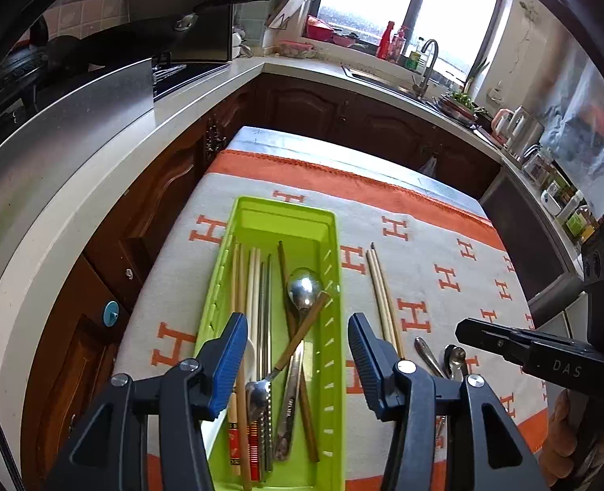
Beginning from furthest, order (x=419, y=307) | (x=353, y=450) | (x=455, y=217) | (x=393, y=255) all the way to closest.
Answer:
(x=455, y=217) > (x=393, y=255) > (x=419, y=307) > (x=353, y=450)

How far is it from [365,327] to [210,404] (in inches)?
2.82

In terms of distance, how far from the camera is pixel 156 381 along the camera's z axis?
6.6 cm

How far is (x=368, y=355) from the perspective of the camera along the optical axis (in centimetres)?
8.6

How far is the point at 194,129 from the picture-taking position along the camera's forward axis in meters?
0.392

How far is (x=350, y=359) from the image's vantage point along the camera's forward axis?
22.5 centimetres

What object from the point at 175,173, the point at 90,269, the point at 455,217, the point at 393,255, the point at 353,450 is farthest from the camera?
the point at 455,217

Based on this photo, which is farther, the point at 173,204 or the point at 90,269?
the point at 173,204

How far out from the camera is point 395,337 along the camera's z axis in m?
0.247

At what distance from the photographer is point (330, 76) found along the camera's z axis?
70.1 centimetres

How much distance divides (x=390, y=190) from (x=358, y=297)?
0.846 ft

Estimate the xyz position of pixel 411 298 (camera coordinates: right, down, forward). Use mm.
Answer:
(143, 68, 291)

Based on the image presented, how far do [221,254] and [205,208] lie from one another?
0.404 ft

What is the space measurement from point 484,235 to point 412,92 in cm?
100.3

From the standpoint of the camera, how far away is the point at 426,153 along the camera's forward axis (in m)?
0.878

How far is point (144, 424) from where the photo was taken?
0.182 feet

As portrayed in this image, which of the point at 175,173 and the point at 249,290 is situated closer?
the point at 249,290

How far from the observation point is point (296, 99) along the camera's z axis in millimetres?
779

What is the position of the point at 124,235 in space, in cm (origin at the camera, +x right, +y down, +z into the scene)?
(-23.9, -1.6, 27.0)

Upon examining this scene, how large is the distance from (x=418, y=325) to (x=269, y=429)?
208 mm

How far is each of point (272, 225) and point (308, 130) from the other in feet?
2.321

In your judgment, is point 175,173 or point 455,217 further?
point 455,217

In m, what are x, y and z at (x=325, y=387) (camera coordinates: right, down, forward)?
(0.022, 0.122, 0.187)
